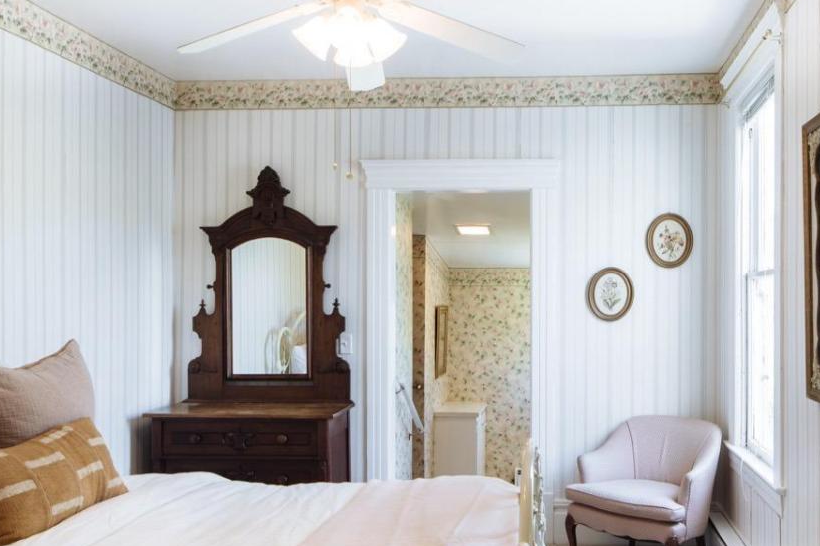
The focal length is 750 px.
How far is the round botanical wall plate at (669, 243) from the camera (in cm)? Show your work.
Edges: (669, 211), (669, 268)
Actual span ≈ 32.3 cm
Span in pixels = 268 - 211 = 57 px
Distance from the camera = focal length × actual span / span in pixels = 750 × 32.3 / 57 = 425.0 cm
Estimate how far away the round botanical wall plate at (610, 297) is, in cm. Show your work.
Edges: (610, 266), (610, 322)
Actual span ≈ 32.0 cm
Span in pixels = 322 - 266 = 56 px
Distance from the camera = focal length × actual span / span in pixels = 750 × 32.0 / 56 = 428.6 cm
